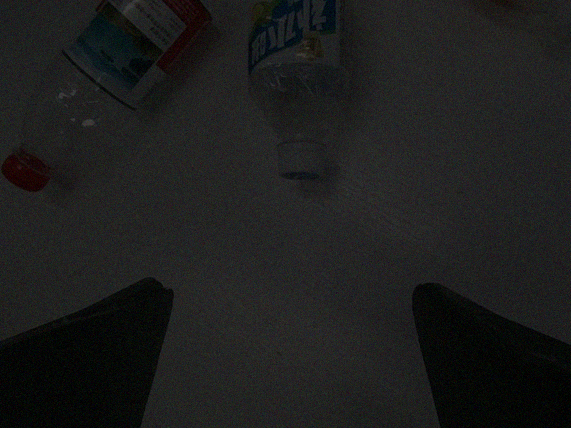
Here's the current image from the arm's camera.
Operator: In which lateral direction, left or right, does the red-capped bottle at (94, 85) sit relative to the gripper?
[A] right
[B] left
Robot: B
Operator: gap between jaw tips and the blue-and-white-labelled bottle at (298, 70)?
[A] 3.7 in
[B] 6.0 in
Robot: B
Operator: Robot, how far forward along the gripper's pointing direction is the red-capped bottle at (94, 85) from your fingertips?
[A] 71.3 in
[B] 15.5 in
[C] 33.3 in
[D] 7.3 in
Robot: D
